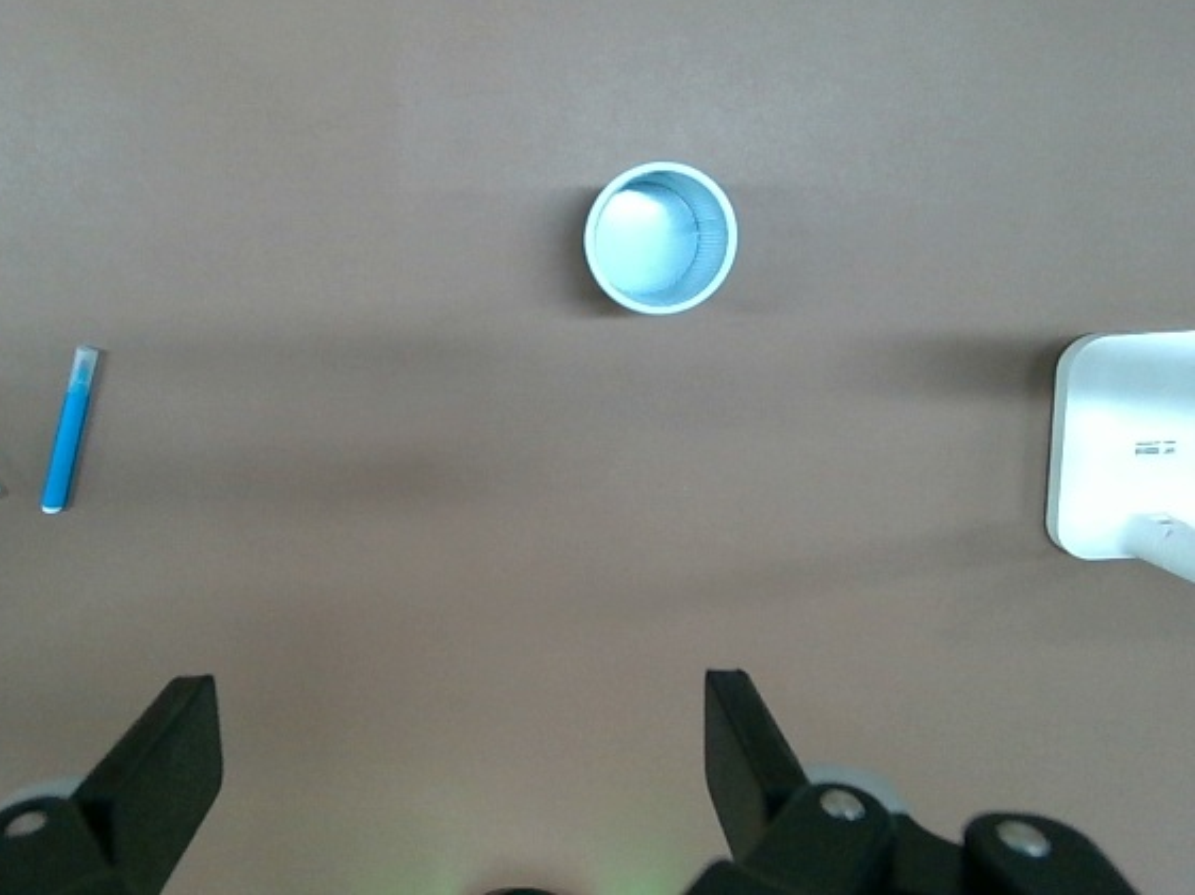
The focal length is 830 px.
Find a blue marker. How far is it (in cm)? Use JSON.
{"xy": [84, 361], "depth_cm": 60.2}
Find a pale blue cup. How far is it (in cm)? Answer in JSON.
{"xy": [663, 235], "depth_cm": 57.3}
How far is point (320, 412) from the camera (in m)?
0.613
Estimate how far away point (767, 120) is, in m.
0.567
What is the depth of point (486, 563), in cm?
63.4
